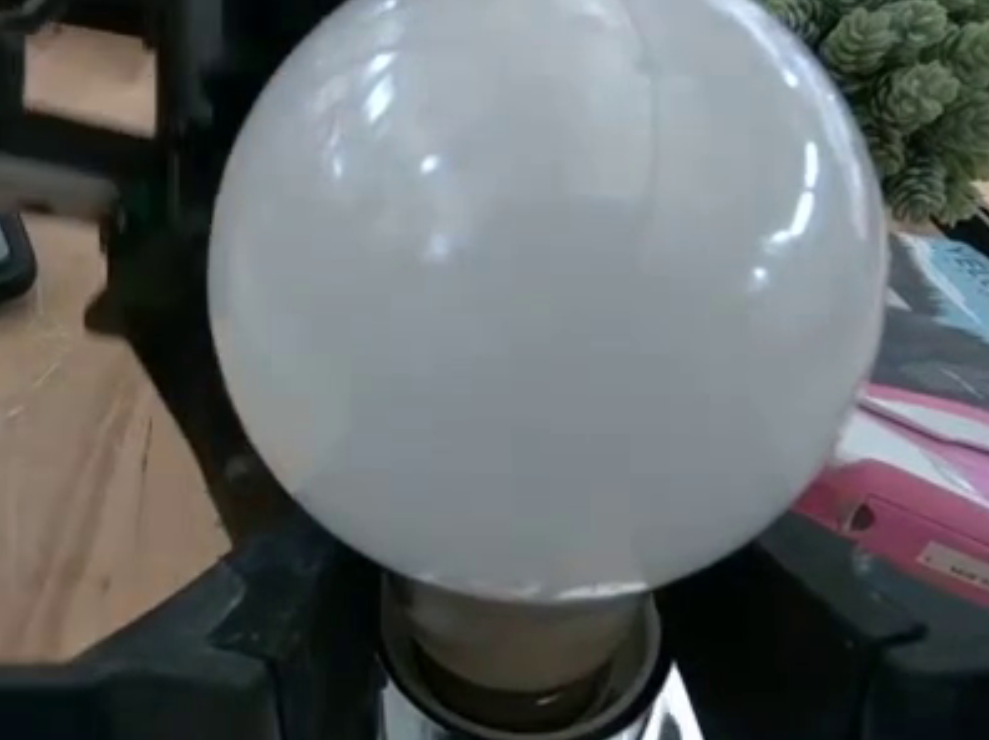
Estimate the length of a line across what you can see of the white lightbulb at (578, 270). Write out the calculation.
Actual size ~ 5.3 cm
Endpoints: (212, 240), (880, 295)
Size in the image = sqrt((880 - 212)**2 + (295 - 240)**2) = 670 px
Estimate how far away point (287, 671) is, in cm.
6.4
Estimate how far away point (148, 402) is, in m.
0.234
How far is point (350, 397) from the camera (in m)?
0.061
